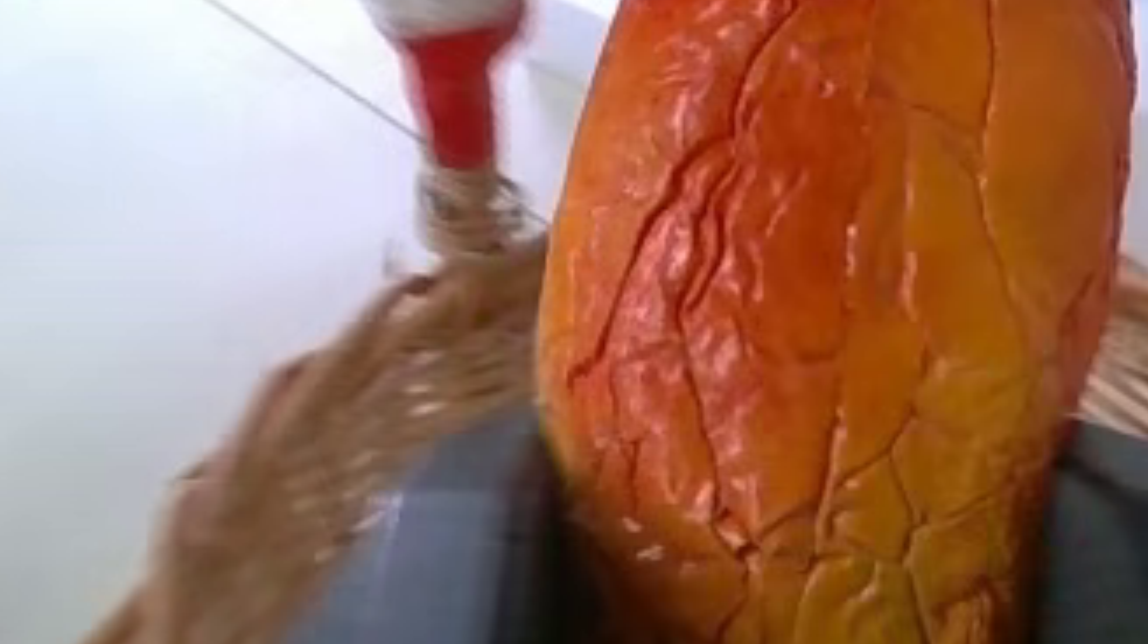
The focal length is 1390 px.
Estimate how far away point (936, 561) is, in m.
0.078
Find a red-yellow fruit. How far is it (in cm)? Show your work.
Location: (834, 239)
Edges: (571, 497), (1035, 537)
Apparent size = √((1035 − 571)² + (537 − 497)²) = 466 px
Physical size ≈ 2.7 cm
Distance = focal length × physical size / apparent size = 1390 × 2.7 / 466 = 8.1 cm
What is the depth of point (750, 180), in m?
0.082
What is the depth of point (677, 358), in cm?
8.2
